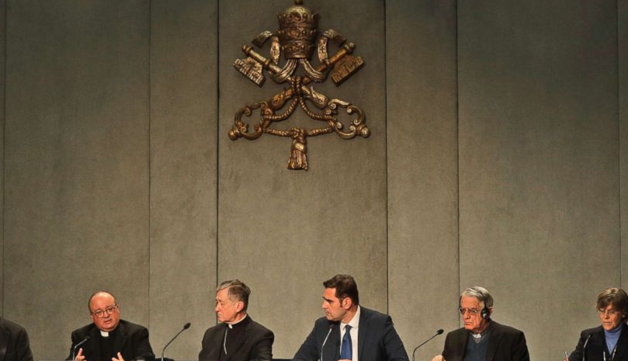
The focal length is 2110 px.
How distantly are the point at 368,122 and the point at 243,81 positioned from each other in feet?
3.06

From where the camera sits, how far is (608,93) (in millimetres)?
13992

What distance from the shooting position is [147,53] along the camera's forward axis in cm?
1475

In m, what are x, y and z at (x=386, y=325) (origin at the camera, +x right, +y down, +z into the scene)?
(0.40, 0.80, 11.71)

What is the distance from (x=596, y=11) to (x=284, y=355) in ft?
10.2

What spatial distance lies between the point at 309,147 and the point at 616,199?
2.14m

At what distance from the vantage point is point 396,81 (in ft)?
46.9

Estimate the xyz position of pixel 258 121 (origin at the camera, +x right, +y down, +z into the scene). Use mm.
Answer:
(-380, -407, 14568)

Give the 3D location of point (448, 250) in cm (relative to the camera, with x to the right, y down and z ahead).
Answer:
(90, 47, 1412)

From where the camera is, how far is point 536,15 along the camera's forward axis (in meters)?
14.2

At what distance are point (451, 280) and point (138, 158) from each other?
2359 millimetres

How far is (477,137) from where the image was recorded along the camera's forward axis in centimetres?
1415

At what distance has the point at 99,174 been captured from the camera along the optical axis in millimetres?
14715

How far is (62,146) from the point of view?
582 inches

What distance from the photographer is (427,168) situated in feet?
46.7

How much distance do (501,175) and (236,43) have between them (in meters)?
2.07

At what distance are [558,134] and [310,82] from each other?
5.79 ft

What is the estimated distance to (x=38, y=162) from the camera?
48.5ft
